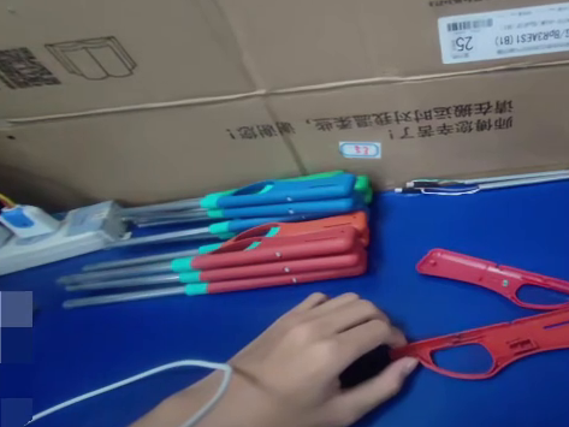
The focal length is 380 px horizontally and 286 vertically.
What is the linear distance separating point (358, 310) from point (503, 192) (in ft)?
0.806

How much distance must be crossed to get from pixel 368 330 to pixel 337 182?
184 millimetres

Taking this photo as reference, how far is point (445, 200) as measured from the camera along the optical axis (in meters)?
0.393

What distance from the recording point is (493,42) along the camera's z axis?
0.270 m

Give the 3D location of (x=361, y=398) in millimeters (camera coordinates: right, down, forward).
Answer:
(46, 143, 236)

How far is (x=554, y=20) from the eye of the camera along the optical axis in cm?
24.2

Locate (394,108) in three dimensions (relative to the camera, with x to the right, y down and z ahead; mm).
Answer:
(102, -134, 351)

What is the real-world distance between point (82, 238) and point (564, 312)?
0.479 metres

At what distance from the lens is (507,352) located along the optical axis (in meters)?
0.236

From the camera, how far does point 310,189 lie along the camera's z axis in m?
0.380

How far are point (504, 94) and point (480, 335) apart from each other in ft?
0.908

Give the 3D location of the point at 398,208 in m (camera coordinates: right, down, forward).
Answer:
(0.122, -0.007, 0.411)

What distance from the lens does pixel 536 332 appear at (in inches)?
9.34

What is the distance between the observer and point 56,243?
0.510 metres

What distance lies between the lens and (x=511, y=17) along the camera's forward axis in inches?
9.92

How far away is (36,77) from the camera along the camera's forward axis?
42.4 cm
